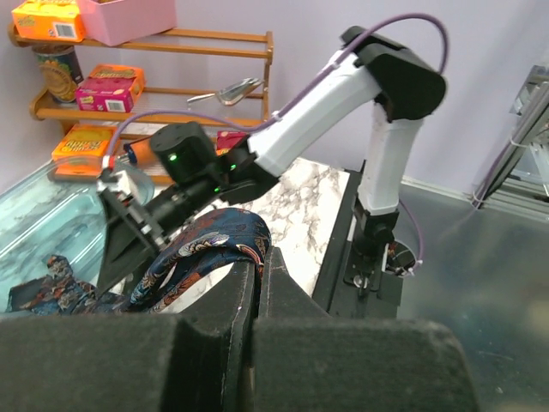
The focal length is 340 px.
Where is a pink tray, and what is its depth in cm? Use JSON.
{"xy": [117, 21], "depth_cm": 60.4}
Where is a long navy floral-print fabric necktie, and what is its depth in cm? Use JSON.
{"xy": [226, 236], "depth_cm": 13.0}
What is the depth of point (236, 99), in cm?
76.4
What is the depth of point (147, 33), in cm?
66.9
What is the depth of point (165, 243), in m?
0.43
